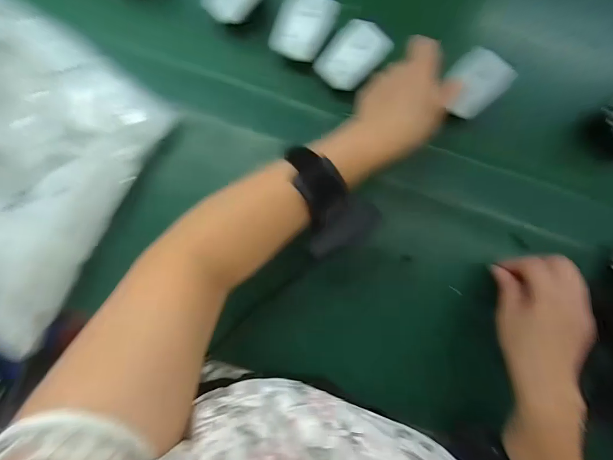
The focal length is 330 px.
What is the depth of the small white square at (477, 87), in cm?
35.5
